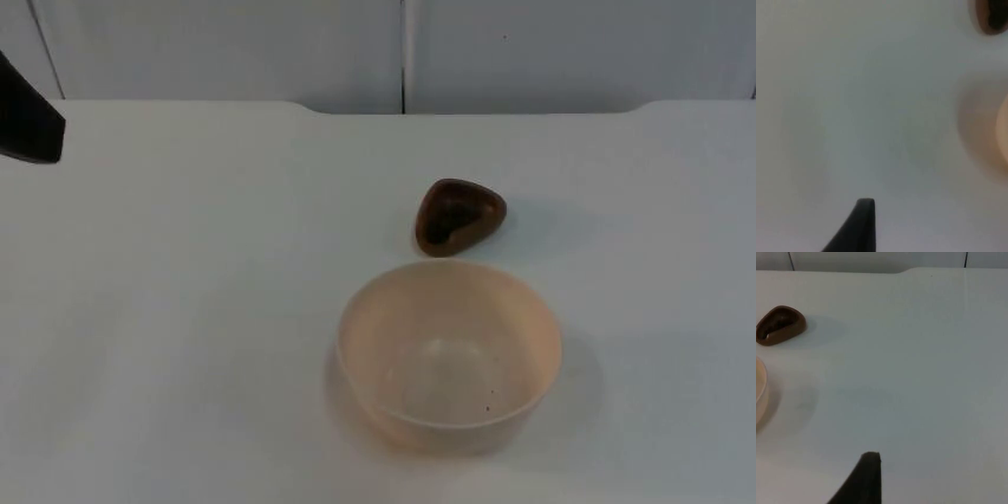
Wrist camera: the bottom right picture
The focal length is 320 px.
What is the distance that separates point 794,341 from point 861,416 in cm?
21.1

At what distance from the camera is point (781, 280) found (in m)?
0.72

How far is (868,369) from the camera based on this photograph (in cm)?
52.6

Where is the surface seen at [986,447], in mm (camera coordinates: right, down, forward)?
(138, 93, 417)

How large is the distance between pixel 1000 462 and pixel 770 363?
391 millimetres

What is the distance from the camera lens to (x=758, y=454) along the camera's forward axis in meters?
0.43

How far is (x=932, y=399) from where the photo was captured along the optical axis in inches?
18.78

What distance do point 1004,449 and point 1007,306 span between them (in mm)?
318

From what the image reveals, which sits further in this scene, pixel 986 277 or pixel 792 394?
pixel 986 277

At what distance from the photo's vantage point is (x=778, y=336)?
0.57 meters

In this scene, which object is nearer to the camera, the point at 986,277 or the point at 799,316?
the point at 799,316

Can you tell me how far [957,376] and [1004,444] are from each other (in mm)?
131

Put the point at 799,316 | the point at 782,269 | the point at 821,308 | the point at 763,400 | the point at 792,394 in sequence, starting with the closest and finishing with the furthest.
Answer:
the point at 763,400, the point at 792,394, the point at 799,316, the point at 821,308, the point at 782,269

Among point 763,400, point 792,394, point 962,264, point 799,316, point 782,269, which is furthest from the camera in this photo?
point 782,269

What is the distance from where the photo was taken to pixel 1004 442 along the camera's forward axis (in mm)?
421

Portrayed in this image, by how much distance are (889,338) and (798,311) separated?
0.649ft

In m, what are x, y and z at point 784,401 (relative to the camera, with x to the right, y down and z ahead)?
(-0.147, 0.036, 0.492)

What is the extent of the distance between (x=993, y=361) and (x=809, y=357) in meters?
0.31

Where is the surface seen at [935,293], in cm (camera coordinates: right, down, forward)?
(11.0, -17.3, 65.9)

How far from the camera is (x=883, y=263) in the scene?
73.6 cm

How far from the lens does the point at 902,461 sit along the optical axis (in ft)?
1.35

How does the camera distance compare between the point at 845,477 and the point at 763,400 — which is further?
the point at 763,400

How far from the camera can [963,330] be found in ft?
1.90
